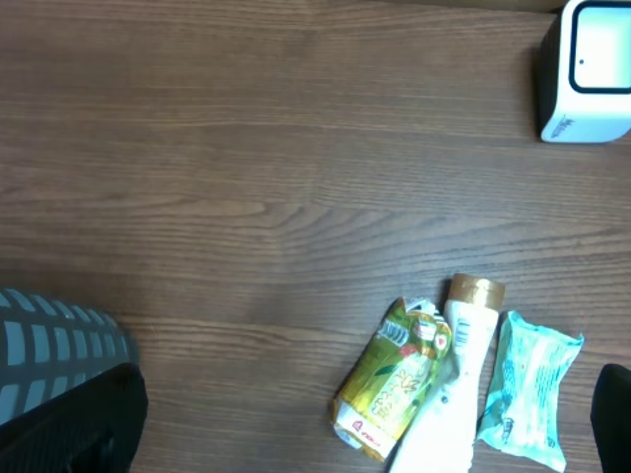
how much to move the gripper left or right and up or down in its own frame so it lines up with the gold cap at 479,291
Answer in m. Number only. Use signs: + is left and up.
[-0.103, -0.134]

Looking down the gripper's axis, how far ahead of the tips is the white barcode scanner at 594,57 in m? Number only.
0.366

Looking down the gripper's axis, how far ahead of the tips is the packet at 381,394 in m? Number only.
0.194

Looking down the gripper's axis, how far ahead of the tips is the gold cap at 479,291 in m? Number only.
0.246

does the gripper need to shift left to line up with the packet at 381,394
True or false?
False

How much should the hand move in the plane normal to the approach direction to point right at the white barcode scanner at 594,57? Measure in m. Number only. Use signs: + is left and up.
[-0.221, 0.050]

